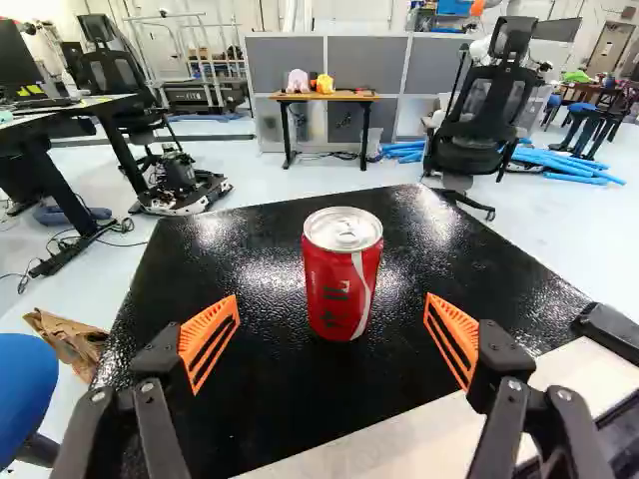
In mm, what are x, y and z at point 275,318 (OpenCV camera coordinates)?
(-52, 68, 232)

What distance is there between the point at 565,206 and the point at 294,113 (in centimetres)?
283.2

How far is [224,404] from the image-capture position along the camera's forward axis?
0.174m

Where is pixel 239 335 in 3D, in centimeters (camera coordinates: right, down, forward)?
(-8.2, 7.9, 21.8)

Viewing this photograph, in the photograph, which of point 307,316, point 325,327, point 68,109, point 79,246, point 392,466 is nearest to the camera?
point 392,466

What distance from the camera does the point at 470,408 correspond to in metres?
0.168

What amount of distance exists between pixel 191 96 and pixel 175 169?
3.649m

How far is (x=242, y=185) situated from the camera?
2322mm

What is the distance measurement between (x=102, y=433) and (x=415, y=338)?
0.208 m

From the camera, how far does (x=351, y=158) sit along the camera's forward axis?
2.864 meters

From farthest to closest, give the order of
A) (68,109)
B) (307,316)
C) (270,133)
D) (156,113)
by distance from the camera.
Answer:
(270,133), (156,113), (68,109), (307,316)

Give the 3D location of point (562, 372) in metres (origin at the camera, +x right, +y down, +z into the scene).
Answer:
(0.187, 0.099, 0.186)

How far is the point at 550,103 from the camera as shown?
2.991 metres

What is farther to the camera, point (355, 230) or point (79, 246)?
point (79, 246)

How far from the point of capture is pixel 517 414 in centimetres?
9.3

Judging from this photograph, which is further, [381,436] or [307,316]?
[307,316]

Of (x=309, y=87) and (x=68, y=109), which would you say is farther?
(x=309, y=87)

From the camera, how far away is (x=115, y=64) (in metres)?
1.724

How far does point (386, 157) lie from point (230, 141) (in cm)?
233.9

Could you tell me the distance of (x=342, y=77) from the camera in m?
2.525

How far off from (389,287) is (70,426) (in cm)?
24.1

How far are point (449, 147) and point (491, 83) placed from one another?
386 millimetres

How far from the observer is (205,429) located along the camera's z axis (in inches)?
6.39
